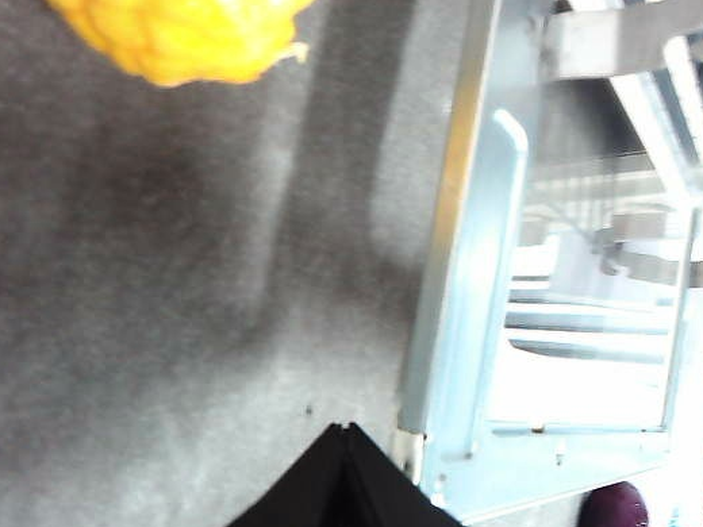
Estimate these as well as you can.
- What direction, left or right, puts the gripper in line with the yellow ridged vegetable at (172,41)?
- left
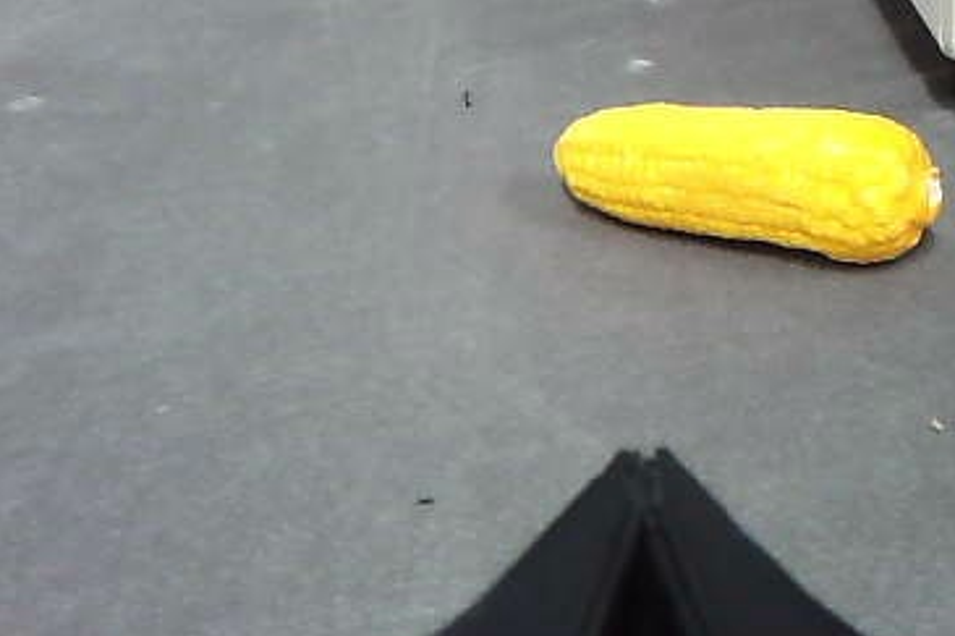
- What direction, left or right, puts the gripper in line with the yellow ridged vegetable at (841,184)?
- right
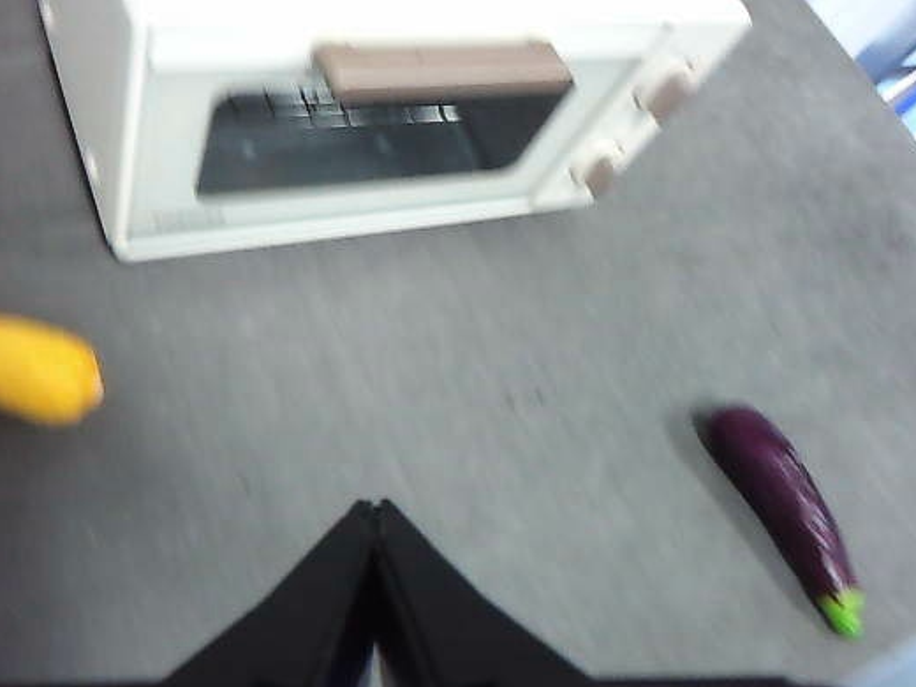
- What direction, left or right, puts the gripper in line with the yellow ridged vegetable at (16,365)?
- left
